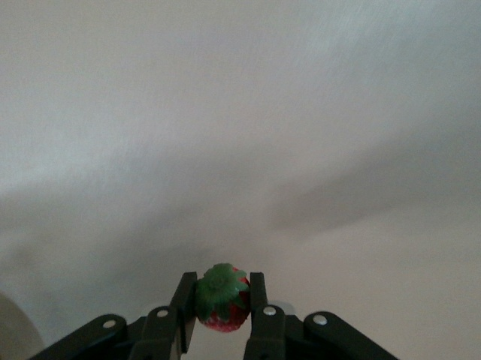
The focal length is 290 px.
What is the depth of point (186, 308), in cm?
12.8
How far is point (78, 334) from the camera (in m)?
0.10
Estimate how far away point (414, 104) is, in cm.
20.4
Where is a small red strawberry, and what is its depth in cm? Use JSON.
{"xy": [222, 299], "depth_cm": 13.7}
